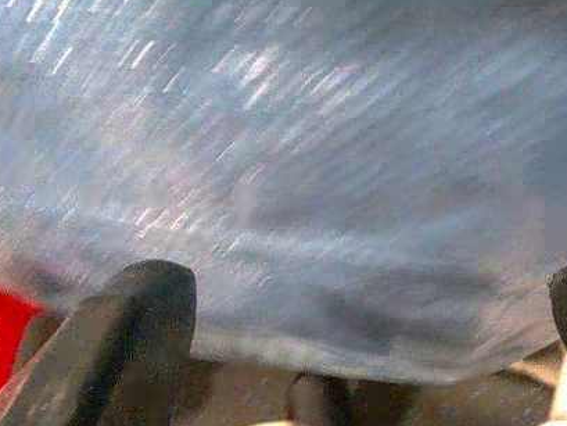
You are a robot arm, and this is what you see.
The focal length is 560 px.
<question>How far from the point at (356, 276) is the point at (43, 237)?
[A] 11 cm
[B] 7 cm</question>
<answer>A</answer>
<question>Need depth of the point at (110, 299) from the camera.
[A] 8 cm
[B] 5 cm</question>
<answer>A</answer>
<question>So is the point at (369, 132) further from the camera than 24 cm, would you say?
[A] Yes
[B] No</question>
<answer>B</answer>
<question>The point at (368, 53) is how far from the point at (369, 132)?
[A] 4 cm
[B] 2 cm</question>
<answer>B</answer>
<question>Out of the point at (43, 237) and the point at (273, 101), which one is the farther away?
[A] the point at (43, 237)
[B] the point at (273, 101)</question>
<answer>A</answer>
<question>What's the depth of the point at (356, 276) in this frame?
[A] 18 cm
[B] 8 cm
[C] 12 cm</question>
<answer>A</answer>
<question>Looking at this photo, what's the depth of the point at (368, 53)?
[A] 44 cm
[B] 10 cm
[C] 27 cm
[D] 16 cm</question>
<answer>B</answer>
